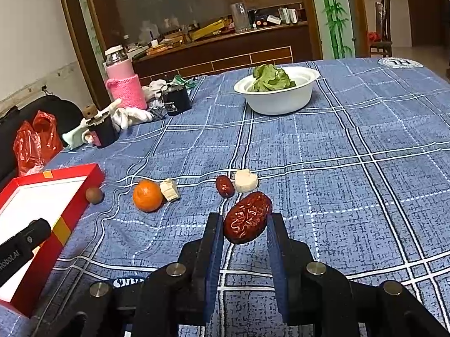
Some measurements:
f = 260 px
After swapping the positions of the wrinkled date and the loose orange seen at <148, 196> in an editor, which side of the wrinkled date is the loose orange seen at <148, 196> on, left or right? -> Right
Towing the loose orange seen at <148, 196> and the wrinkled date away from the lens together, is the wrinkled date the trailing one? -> Yes
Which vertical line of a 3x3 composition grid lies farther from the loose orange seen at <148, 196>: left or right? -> Right
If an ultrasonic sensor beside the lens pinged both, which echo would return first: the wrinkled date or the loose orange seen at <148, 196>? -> The wrinkled date
